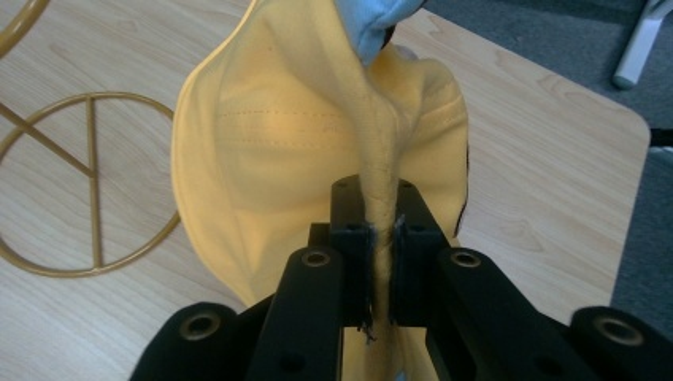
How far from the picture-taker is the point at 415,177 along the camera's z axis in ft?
0.482

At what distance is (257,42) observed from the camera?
13.1 centimetres

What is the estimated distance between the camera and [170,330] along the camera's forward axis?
0.186ft

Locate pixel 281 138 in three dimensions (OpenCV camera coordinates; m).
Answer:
(-0.021, -0.019, 0.131)

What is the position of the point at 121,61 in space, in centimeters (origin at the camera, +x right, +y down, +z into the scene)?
(-19.9, -12.0, 31.8)

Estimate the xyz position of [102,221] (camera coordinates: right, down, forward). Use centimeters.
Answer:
(-18.1, 2.4, 26.6)

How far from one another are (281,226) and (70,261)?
0.686 ft

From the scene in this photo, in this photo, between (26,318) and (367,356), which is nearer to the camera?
(367,356)

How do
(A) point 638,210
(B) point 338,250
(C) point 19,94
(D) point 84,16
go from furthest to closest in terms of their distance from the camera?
(A) point 638,210, (D) point 84,16, (C) point 19,94, (B) point 338,250

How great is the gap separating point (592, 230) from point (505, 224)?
78 mm

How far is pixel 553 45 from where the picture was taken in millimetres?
1184

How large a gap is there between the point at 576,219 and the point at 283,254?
0.277 metres

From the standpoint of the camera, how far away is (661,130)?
1073 millimetres

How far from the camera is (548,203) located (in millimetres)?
300

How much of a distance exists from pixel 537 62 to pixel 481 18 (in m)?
0.245

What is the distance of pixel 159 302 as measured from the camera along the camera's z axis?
24.9 centimetres

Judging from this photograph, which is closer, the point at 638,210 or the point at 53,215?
the point at 53,215

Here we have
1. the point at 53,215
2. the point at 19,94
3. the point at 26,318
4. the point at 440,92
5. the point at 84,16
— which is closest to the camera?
the point at 440,92

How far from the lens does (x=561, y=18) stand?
123.5cm

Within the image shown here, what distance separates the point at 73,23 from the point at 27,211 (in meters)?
0.190

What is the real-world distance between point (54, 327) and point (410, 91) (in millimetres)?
281

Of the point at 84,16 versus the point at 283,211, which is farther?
the point at 84,16

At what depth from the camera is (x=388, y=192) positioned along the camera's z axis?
0.288 ft
